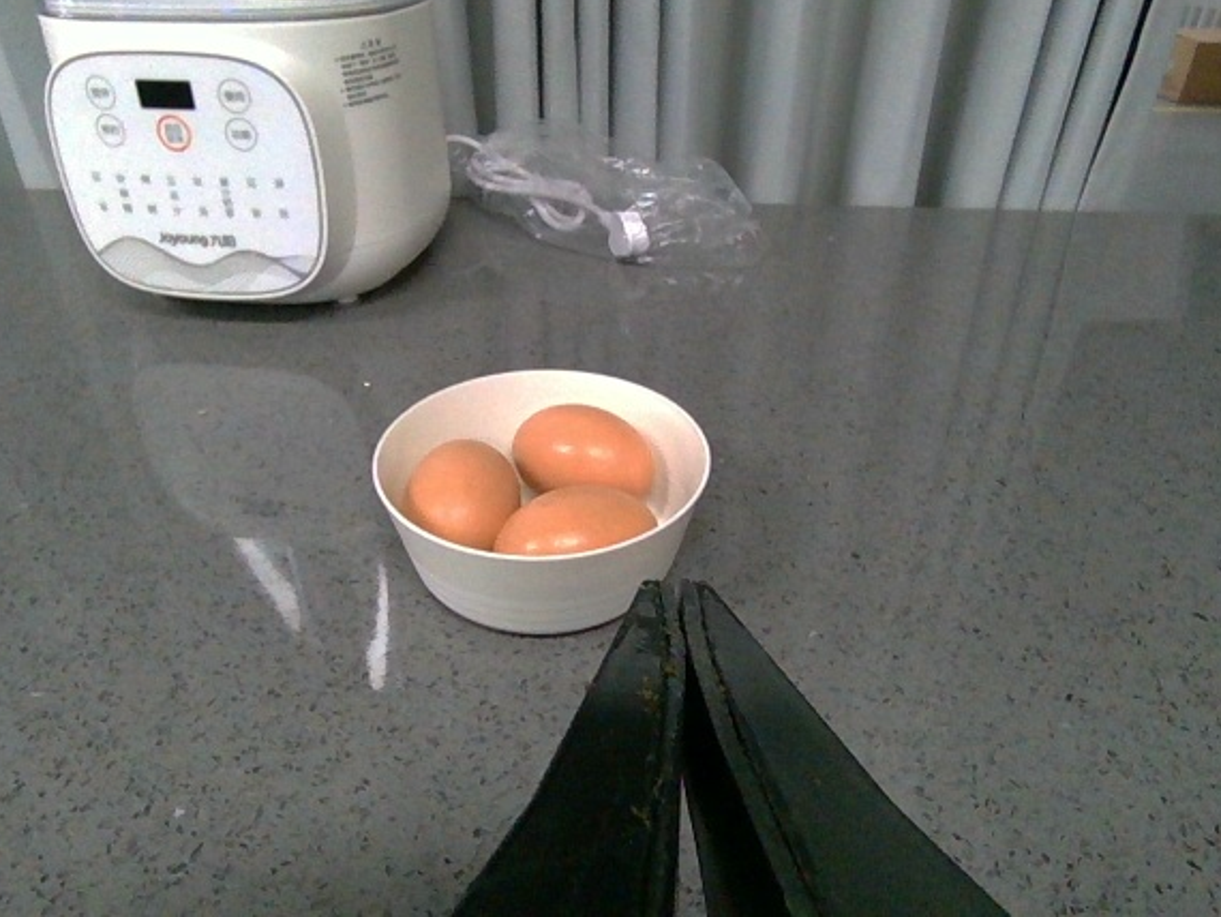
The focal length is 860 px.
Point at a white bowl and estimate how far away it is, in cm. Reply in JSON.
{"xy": [585, 590], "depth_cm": 26.9}
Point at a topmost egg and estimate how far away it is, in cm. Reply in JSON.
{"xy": [570, 444], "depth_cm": 32.7}
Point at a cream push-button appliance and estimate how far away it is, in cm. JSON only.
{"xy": [243, 93], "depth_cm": 42.7}
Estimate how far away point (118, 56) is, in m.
0.424
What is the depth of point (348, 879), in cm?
21.7
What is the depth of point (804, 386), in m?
0.441
